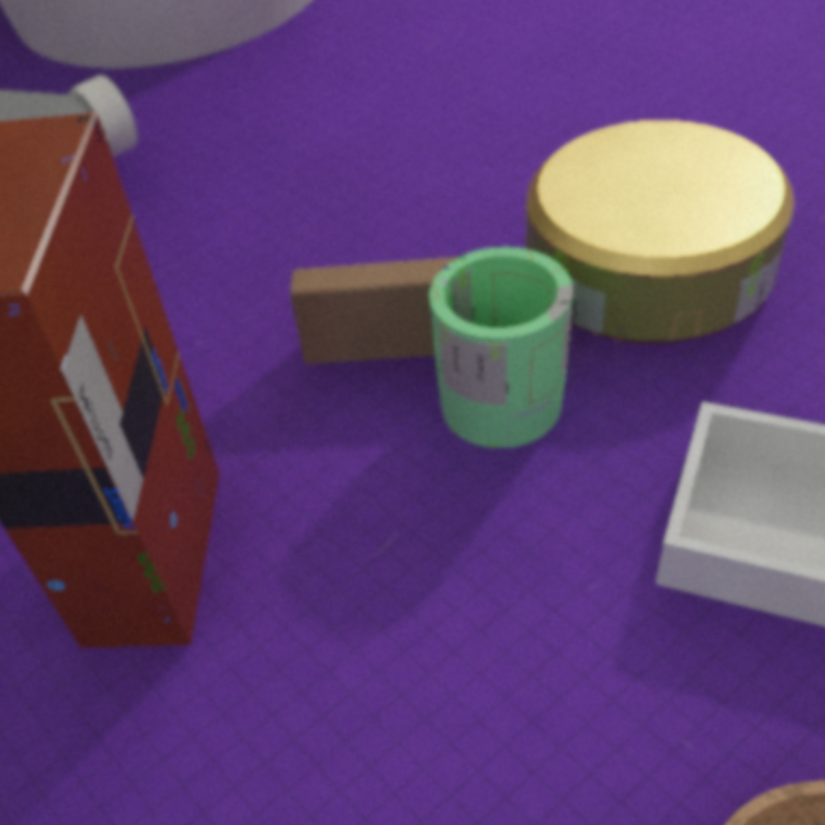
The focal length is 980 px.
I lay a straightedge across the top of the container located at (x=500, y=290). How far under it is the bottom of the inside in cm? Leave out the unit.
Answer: 4.2
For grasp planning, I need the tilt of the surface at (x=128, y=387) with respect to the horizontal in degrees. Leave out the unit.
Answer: 90
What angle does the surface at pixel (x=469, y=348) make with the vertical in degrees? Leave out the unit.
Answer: 0
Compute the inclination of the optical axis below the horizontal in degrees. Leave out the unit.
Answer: 45
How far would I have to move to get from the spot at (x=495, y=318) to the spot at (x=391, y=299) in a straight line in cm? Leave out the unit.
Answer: 3.4
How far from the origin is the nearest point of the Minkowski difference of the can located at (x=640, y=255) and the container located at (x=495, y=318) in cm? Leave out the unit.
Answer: 2.0
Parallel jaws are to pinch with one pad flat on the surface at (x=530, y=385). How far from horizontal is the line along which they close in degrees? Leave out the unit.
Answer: 2
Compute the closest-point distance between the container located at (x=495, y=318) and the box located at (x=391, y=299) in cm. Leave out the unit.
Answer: 0.5
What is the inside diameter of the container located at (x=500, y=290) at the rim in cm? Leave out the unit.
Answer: 3.2
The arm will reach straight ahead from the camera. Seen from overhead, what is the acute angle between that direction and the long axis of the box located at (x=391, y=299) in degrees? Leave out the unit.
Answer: 86
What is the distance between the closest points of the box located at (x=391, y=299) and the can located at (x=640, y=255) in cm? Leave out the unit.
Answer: 2.0
